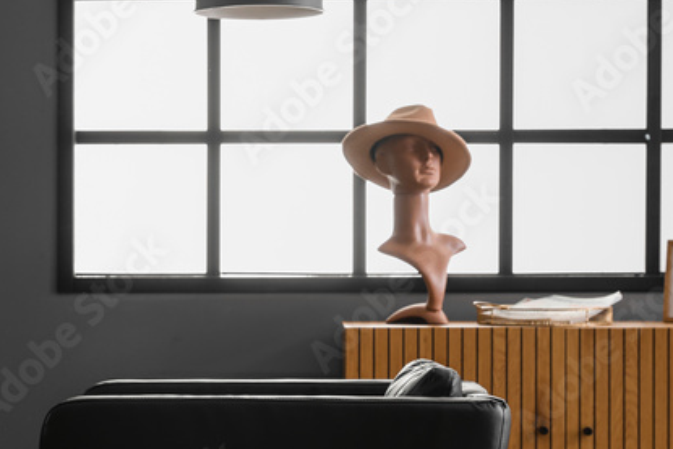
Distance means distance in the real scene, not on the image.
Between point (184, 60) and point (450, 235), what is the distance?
1036 millimetres

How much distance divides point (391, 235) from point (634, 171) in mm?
853

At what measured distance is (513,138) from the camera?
4.66m

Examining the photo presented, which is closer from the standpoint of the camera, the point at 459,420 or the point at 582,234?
the point at 459,420

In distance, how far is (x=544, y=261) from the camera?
4657mm

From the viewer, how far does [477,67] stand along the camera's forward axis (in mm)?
4685

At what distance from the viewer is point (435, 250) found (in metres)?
4.29

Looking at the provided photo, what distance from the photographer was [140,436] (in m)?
2.52

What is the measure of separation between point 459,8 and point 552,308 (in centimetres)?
107

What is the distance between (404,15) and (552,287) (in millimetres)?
993

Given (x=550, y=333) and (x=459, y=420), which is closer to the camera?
(x=459, y=420)

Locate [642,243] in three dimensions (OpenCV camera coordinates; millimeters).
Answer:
(977, 66, 4663)

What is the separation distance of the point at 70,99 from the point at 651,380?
1.98 m

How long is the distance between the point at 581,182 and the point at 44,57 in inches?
69.5

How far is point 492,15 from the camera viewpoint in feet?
15.4

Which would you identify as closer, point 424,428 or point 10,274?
point 424,428

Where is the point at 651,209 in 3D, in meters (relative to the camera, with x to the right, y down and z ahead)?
(1.00, -0.04, 4.65)

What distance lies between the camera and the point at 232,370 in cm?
452

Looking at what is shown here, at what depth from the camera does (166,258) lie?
4.59 meters

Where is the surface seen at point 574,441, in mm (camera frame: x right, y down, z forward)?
(684, 626, 4131)

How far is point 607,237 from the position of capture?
15.3 feet
